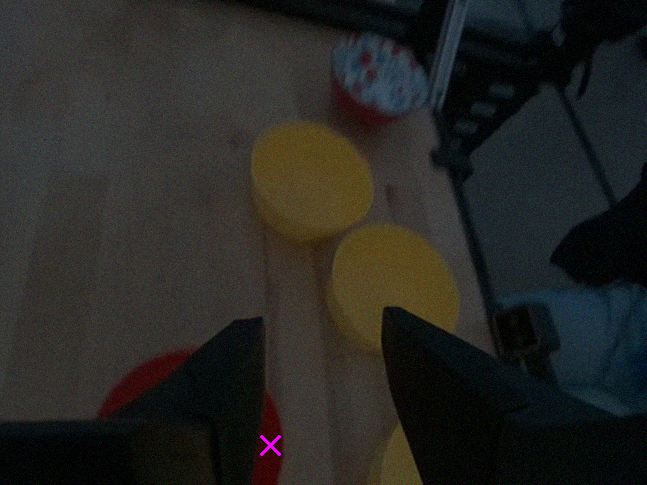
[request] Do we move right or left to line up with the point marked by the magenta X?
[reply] left
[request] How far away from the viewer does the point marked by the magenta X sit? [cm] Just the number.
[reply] 28.9
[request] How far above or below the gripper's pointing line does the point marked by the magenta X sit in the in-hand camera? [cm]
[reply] down by 16.8
